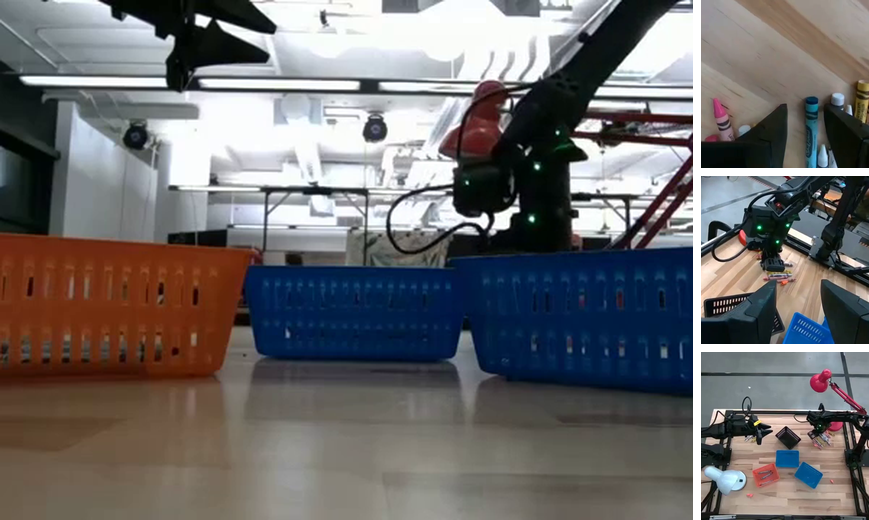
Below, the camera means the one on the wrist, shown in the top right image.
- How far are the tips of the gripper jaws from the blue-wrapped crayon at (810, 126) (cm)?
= 1.3
